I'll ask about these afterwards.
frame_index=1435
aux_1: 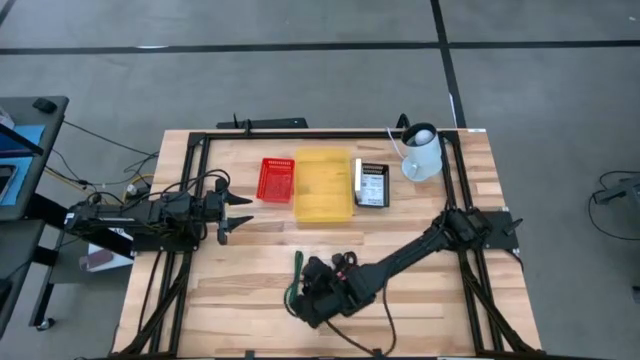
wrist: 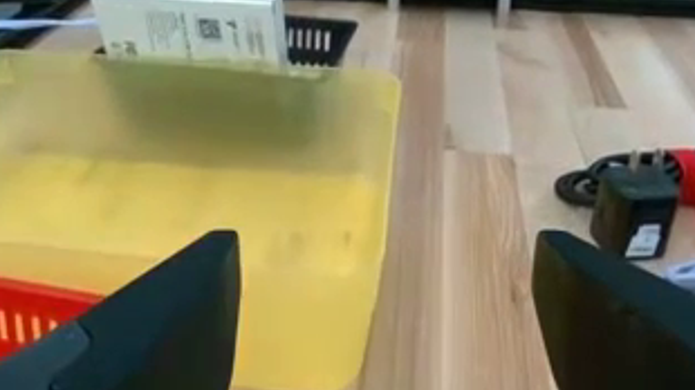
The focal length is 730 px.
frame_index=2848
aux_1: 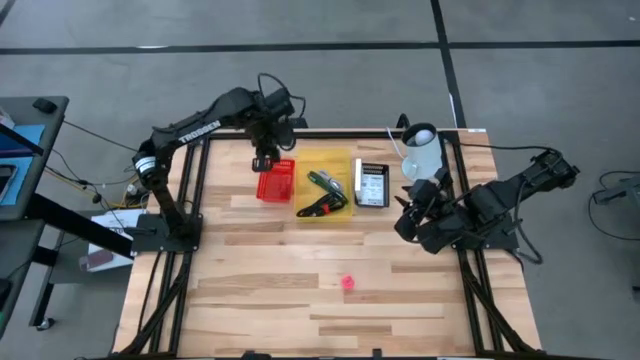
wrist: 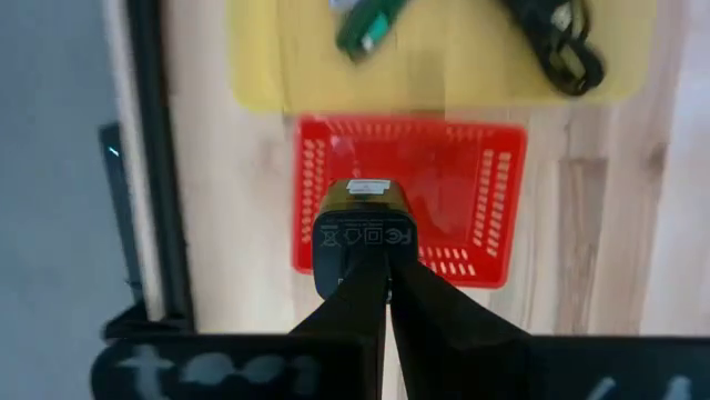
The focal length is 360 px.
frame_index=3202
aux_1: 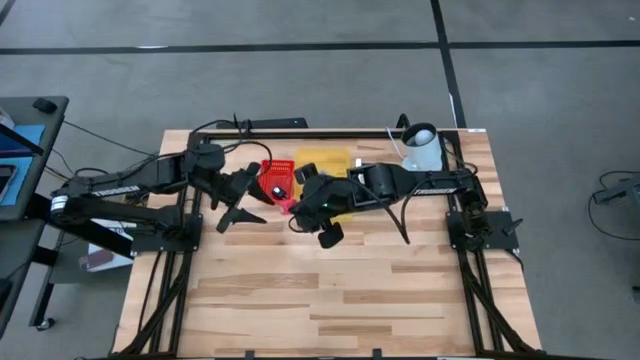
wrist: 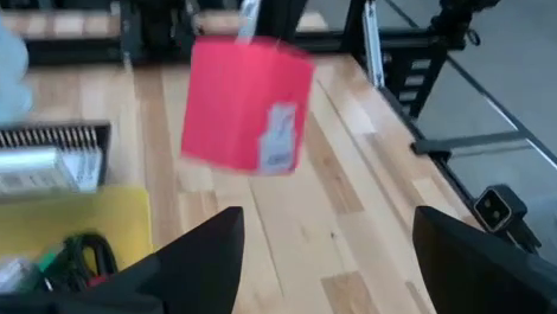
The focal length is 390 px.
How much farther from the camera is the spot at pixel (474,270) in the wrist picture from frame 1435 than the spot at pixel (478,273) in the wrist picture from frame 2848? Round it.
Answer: 11 cm.
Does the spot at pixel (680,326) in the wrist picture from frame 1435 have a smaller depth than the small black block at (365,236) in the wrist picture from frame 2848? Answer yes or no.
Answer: Yes.
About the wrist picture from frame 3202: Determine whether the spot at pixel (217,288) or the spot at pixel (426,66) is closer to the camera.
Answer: The spot at pixel (217,288).
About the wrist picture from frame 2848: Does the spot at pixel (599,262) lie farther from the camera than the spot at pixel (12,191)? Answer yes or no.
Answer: No.
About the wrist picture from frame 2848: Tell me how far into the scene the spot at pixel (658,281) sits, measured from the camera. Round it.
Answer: Roughly 30 cm.
